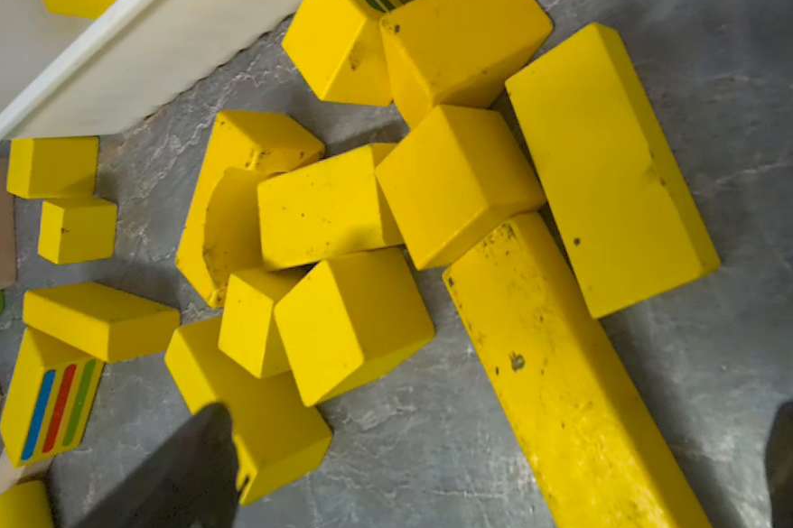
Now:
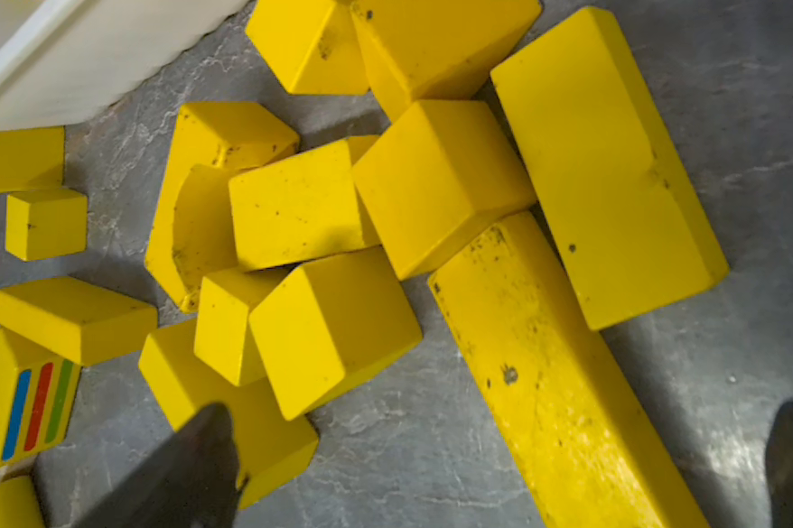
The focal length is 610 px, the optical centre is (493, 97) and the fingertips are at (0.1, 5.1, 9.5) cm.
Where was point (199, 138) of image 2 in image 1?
[233, 142]
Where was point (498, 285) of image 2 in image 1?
[507, 278]
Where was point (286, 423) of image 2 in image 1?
[304, 411]
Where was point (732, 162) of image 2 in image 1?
[724, 166]
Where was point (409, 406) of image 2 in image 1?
[420, 401]
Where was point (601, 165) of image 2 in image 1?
[604, 165]
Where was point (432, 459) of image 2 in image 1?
[440, 453]
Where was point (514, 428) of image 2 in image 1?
[520, 412]
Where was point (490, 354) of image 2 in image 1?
[500, 342]
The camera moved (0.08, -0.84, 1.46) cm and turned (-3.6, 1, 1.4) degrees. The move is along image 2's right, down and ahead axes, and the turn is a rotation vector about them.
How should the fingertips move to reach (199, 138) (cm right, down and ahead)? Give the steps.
Match in image 1: (233, 142)
Lens distortion: small
Corrected for the turn = (233, 142) rotated by (3.6, -1, -1.4) degrees = (222, 110)
Disparity in y = 110 - 138 = -28 px
Pixels from centre = 110 - 97 = 13 px
Depth = (focal length · move down - pixels from centre · move ahead) / disparity = (610 · (-0.84) - 13 · 1.46) / (-28) = (-512.4 - 18.98) / (-28) = -531.38 / (-28) = 19.0 cm
Right of the camera = (x - centre x) · depth / focal length = (199 - 493) · 19.0 / 610 = -9.2 cm
Down from the camera = (y - centre y) · depth / focal length = (138 - 97) · 19.0 / 610 = 1.3 cm
Offset = (right, down, depth) - fingertips = (-9.2, 1.3, 19.0) - (0.1, 5.1, 9.5) = (-9.3, -3.8, 9.5) cm
Between the fingers? no
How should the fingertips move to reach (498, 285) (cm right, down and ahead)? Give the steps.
Match in image 1: (507, 278)
Lens distortion: small
Corrected for the turn = (507, 278) rotated by (3.6, -1, -1.4) degrees = (500, 237)
Disparity in y = 237 - 285 = -48 px
Pixels from centre = 237 - 97 = 140 px
Depth = (focal length · move down - pixels from centre · move ahead) / disparity = (610 · (-0.84) - 140 · 1.46) / (-48) = (-512.4 - 204.4) / (-48) = -716.8 / (-48) = 14.9 cm
Right of the camera ≈ 0.1 cm
Down from the camera ≈ 4.3 cm
Offset = (right, down, depth) - fingertips = (0.1, 4.3, 14.9) - (0.1, 5.1, 9.5) = (0.0, -0.8, 5.4) cm
Between the fingers? no
